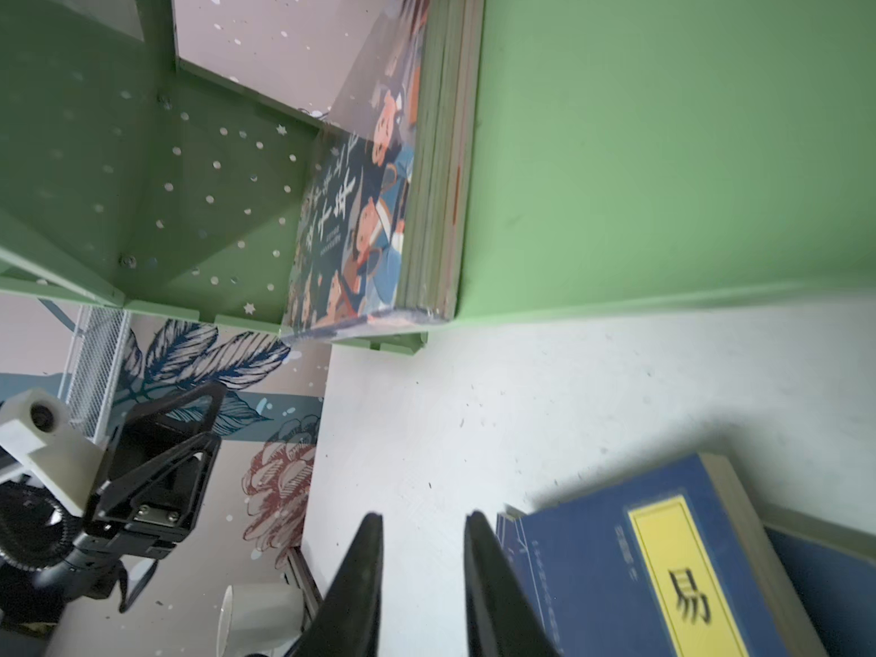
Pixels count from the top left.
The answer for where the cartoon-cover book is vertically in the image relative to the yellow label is up.
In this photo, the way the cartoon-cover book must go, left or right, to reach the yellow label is right.
